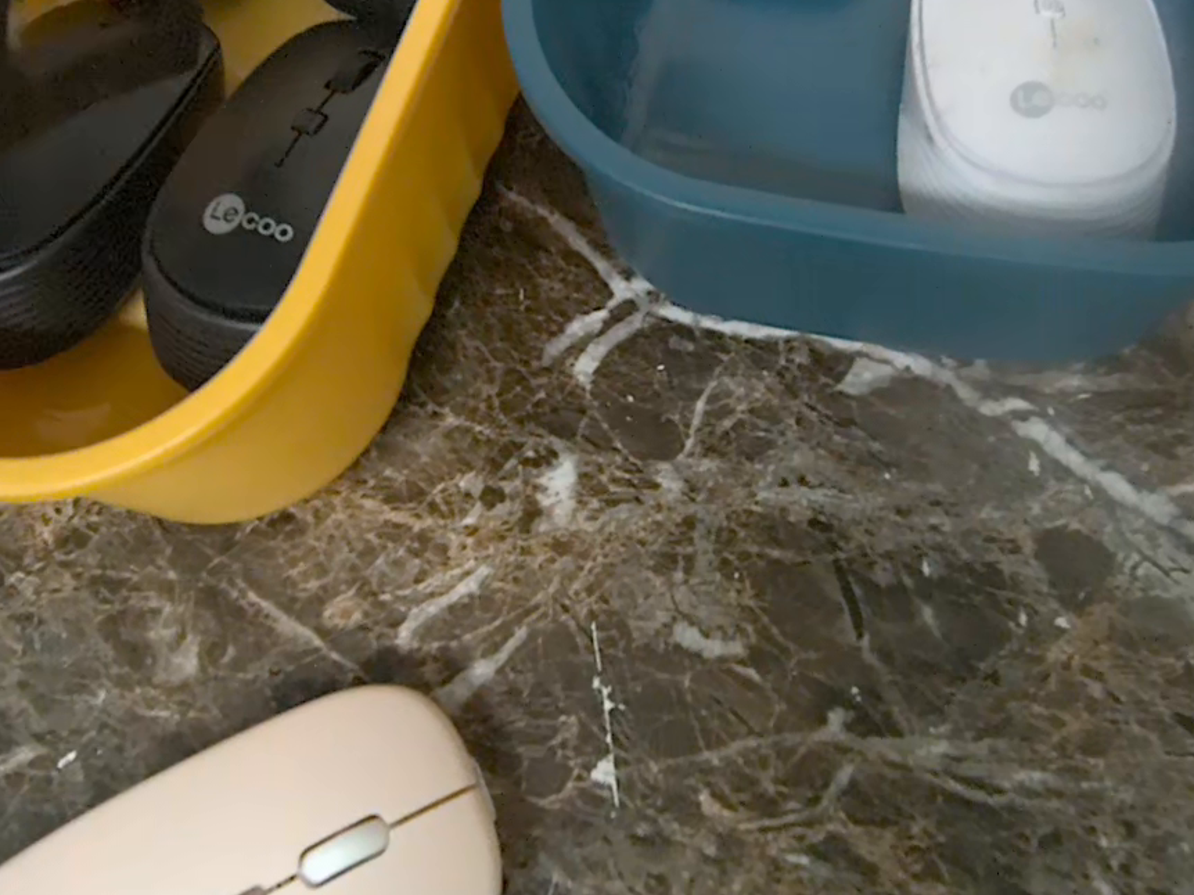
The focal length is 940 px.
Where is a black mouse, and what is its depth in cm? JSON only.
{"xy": [255, 178], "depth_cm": 20.1}
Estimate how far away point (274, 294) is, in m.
0.190
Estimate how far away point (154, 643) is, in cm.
20.4
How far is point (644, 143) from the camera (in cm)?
23.8
